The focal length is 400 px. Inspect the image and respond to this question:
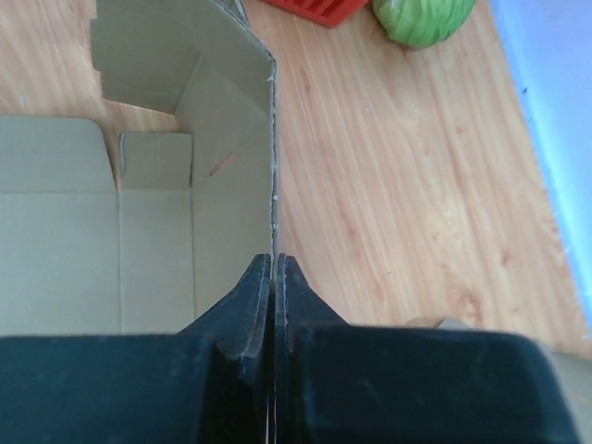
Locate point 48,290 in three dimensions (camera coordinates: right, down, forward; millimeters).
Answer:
(-190, 53, 291)

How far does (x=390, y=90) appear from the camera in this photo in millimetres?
417

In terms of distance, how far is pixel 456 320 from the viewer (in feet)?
1.365

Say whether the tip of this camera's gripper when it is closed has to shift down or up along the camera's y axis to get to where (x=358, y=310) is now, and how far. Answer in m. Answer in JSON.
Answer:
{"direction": "down", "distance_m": 0.066}

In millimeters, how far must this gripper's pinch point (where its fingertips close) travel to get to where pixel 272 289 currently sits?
41

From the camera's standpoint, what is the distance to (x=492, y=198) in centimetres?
45.0

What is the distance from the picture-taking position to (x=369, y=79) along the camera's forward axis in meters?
0.409

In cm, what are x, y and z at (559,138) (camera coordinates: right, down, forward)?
(30.9, -9.9, 48.2)

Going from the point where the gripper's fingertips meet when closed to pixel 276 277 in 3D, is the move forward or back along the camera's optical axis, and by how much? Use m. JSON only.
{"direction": "back", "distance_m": 0.030}

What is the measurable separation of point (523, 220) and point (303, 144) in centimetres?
27.3

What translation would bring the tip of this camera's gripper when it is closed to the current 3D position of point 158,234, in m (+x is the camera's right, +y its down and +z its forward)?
(-0.099, -0.007, 0.175)

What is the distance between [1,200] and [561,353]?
56.9 cm

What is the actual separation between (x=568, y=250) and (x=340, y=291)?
0.303 metres

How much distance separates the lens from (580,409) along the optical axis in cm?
45.8

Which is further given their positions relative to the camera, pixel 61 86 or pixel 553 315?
pixel 553 315

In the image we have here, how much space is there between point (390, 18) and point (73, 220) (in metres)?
0.335

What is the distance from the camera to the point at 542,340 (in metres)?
0.456

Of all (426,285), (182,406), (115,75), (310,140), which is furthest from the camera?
(426,285)

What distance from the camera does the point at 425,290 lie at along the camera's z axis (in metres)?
0.408

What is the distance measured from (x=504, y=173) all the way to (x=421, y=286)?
170mm

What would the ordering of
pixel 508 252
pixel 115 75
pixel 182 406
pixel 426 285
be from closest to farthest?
pixel 182 406
pixel 115 75
pixel 426 285
pixel 508 252

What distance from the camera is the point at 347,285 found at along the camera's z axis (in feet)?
1.245

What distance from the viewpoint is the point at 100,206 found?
12.20 inches

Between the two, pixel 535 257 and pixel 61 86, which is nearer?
pixel 61 86

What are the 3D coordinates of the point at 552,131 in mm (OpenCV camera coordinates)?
(304, -107, 485)

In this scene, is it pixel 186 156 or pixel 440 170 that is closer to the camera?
pixel 186 156

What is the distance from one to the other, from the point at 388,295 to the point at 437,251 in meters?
0.073
